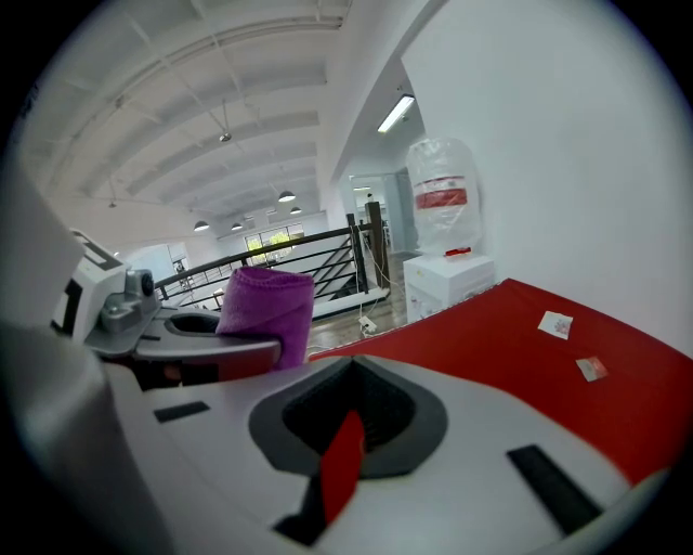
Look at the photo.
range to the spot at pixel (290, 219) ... 531.6 cm
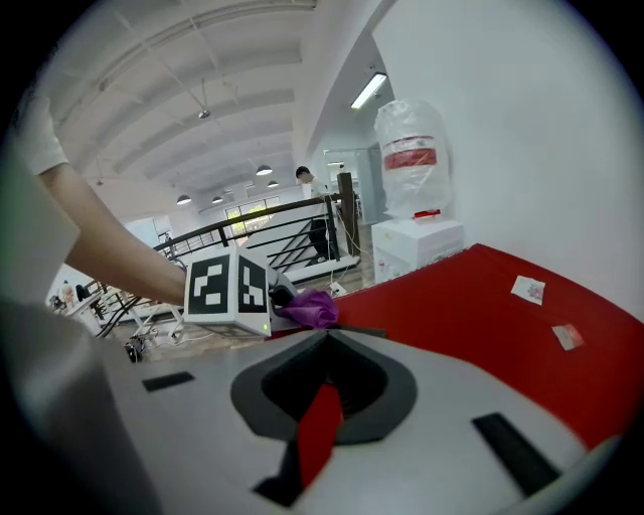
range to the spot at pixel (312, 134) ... 219.5 cm
